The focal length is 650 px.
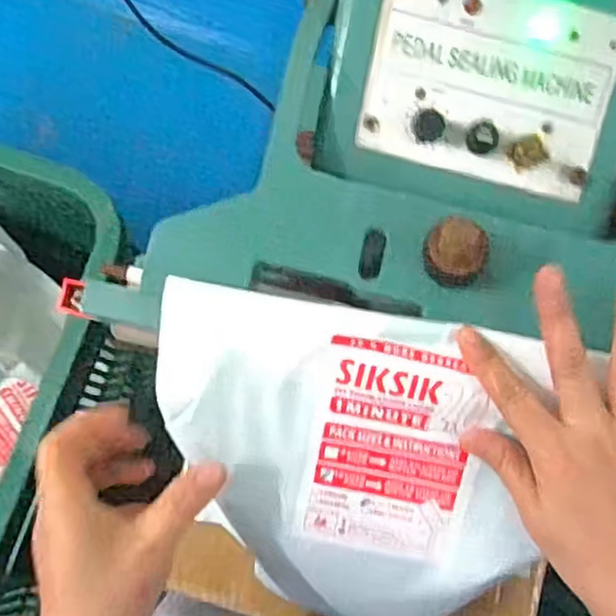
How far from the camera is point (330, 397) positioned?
0.345m

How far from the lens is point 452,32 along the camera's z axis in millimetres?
363

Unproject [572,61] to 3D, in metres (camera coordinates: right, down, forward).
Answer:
(0.144, -0.131, 0.354)

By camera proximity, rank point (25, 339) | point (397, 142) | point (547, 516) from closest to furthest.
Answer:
point (547, 516) < point (397, 142) < point (25, 339)

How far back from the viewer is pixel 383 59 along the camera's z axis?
0.371 m

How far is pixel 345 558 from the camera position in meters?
0.372

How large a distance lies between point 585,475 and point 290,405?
0.154 metres

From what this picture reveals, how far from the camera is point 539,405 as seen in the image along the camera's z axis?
0.996 ft

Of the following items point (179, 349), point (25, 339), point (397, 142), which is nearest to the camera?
point (179, 349)

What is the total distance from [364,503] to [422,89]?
9.12 inches

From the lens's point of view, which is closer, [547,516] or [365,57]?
[547,516]

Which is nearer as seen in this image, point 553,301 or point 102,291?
point 553,301

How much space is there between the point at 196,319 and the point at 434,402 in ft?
0.417

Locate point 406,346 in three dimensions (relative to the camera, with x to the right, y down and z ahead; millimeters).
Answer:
(53, 21, 337)

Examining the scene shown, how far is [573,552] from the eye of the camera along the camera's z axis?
28.7 centimetres

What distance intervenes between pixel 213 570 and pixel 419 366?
245 millimetres

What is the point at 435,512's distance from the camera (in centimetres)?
35.6

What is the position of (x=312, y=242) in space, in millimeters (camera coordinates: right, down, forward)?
(5, -32, 353)

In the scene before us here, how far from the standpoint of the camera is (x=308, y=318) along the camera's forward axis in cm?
33.8

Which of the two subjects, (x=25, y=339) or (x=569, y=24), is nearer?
(x=569, y=24)

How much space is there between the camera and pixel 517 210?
14.54 inches

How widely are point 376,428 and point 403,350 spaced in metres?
0.047

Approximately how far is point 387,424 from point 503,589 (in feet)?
0.688
